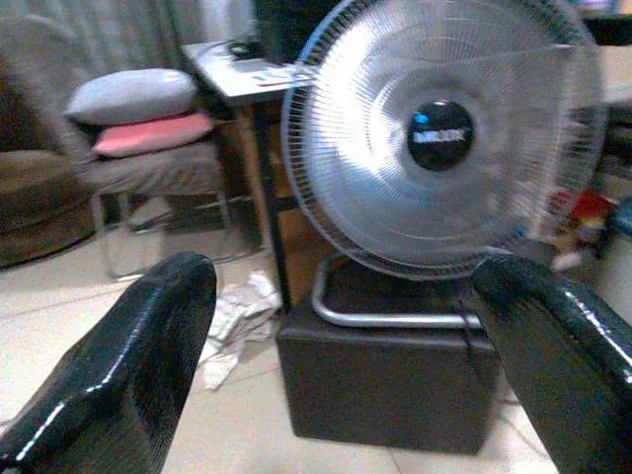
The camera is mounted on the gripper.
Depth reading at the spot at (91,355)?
about 60 millimeters

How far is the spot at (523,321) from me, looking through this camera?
about 81 millimeters

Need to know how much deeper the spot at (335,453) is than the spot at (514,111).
about 263 millimeters

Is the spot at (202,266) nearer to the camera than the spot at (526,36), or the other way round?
the spot at (202,266)

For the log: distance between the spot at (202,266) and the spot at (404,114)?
about 556 millimeters

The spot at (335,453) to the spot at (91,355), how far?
about 913 millimeters

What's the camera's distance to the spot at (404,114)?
about 591 millimeters

